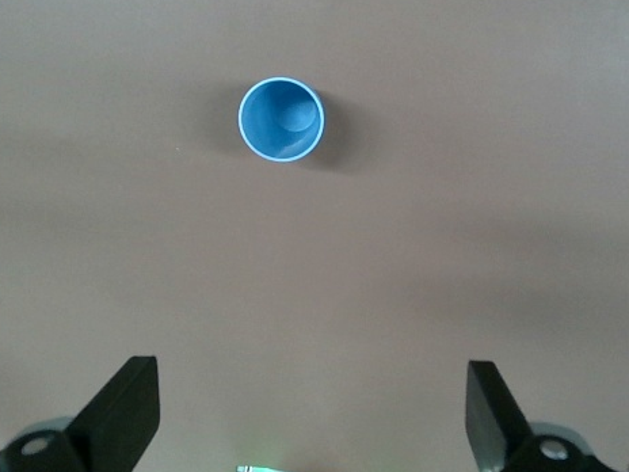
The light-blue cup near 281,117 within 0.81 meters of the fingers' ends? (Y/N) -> Y
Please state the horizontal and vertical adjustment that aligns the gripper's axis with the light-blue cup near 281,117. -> left: 0.063 meters, up: 0.080 meters
